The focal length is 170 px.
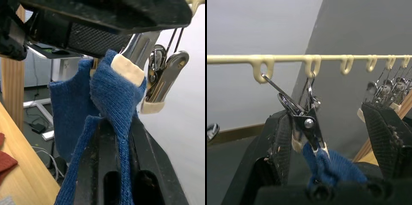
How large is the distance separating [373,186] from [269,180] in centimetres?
4.0

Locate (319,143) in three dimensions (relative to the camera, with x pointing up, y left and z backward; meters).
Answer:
(-0.025, -0.007, -0.103)

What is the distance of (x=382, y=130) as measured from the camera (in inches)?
2.97

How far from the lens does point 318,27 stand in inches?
34.29

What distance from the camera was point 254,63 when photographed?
0.328ft

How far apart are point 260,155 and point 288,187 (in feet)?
0.06

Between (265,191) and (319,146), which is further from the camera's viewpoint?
(319,146)

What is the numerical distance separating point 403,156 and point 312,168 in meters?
0.06

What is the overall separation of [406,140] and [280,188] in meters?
0.05

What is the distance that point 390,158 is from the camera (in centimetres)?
6.9

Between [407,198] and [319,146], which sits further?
[319,146]

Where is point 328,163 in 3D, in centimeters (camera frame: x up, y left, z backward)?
(-3.7, -1.2, -10.1)

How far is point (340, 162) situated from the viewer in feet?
0.34

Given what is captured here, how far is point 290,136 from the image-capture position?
0.322 ft

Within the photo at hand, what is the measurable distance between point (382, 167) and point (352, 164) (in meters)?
0.03

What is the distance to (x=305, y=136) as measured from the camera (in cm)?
10.1

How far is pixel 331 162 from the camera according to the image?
0.336 feet

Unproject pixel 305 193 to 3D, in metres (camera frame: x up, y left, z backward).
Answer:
(-0.029, 0.001, -0.054)

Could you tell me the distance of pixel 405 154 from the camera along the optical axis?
6.3 centimetres

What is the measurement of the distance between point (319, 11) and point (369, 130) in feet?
3.05

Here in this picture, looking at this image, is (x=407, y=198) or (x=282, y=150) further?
(x=282, y=150)
